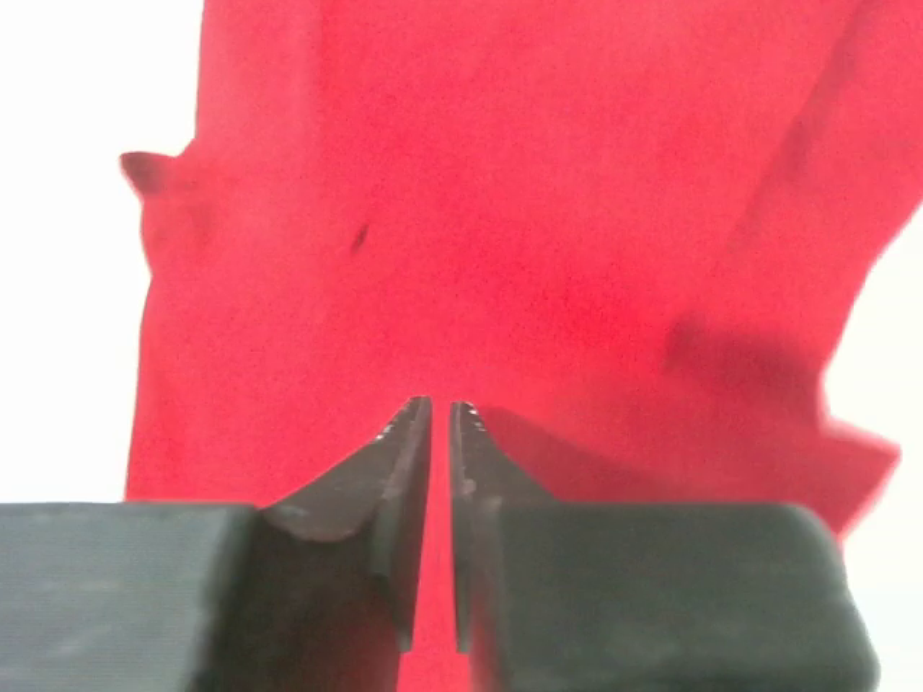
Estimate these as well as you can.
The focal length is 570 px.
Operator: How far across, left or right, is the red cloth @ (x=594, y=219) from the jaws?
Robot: right by 1.8 inches
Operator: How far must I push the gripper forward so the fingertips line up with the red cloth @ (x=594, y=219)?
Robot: 2.3 inches
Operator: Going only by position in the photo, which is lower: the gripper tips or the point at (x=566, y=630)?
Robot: the point at (x=566, y=630)
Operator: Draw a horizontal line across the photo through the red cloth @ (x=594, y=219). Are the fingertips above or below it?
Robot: below
